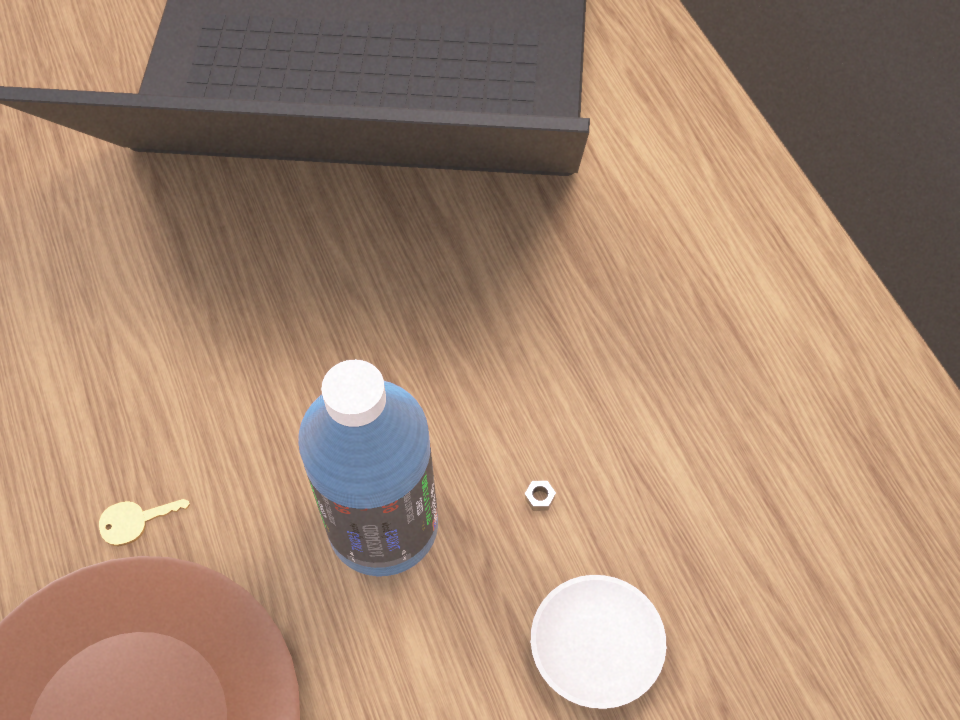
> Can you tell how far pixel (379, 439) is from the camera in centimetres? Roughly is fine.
57
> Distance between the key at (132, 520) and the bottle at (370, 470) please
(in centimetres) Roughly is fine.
21
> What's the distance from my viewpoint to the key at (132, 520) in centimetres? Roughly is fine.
70
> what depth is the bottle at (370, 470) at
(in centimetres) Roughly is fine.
57
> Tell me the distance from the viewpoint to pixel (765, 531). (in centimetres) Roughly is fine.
70
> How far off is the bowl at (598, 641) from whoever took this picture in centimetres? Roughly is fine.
66
